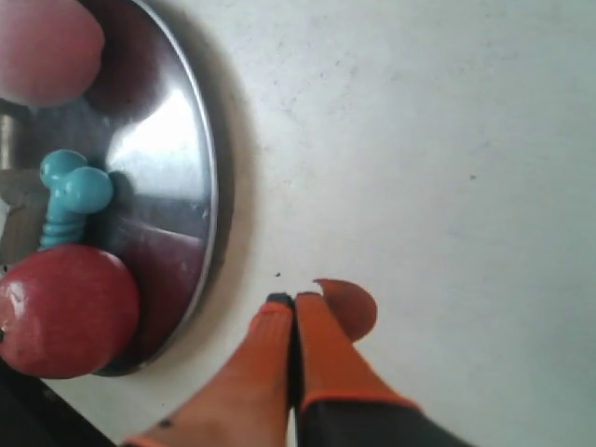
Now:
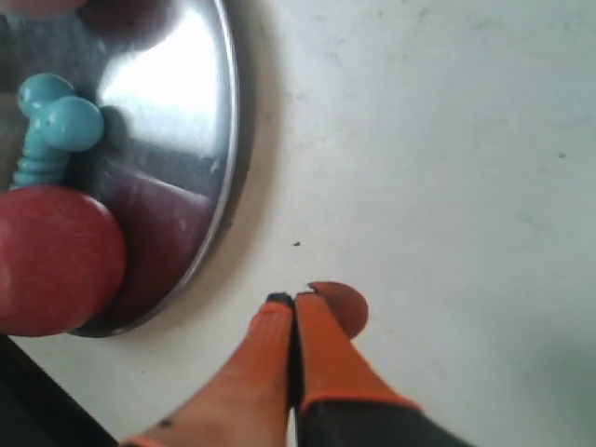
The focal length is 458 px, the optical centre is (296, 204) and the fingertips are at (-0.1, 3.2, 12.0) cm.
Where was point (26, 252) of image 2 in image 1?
[51, 304]
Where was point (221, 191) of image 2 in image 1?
[209, 232]
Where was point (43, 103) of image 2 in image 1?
[60, 175]
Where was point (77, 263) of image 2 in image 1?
[95, 309]
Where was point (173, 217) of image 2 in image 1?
[176, 261]
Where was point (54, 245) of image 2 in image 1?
[75, 295]
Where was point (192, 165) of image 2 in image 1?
[187, 214]
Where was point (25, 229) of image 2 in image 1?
[50, 284]
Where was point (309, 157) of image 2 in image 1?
[279, 198]
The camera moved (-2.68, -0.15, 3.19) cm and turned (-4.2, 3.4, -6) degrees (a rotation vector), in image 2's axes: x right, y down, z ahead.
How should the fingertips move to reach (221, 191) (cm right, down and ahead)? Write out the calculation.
Match in image 1: (209, 232)
Lens distortion: small
Corrected for the turn = (209, 232) rotated by (4.2, -3.4, 6) degrees = (180, 188)
Parallax in x = 180 − 221 = -41 px
Pixels from centre = 180 − 296 = -116 px
Depth = (focal length × move right − pixels from centre × move ahead) / parallax = (458 × (-2.68) − (-116) × 3.19) / (-41) = (-1227.44 − (-370.04)) / (-41) = -857.4 / (-41) = 20.9 cm
Right of the camera = (x − centre x) × depth / focal length = (221 − 296) × 20.9 / 458 = -3.4 cm
Down from the camera = (y − centre y) × depth / focal length = (191 − 204) × 20.9 / 458 = -0.6 cm
From the fingertips = (right, down, depth) − fingertips = (-3.4, -0.6, 20.9) − (-0.1, 3.2, 12.0) = (-3.3, -3.8, 8.9) cm
Between the fingers? no
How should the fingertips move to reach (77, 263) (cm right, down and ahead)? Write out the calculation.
Match in image 1: (95, 309)
Lens distortion: small
Corrected for the turn = (95, 309) rotated by (4.2, -3.4, 6) degrees = (56, 254)
Parallax in x = 56 − 77 = -21 px
Pixels from centre = 56 − 296 = -240 px
Depth = (focal length × move right − pixels from centre × move ahead) / parallax = (458 × (-2.68) − (-240) × 3.19) / (-21) = (-1227.44 − (-765.6)) / (-21) = -461.84 / (-21) = 22.0 cm
Right of the camera = (x − centre x) × depth / focal length = (77 − 296) × 22.0 / 458 = -10.5 cm
Down from the camera = (y − centre y) × depth / focal length = (263 − 204) × 22.0 / 458 = 2.8 cm
From the fingertips = (right, down, depth) − fingertips = (-10.5, 2.8, 22.0) − (-0.1, 3.2, 12.0) = (-10.4, -0.4, 10.0) cm
Between the fingers? no
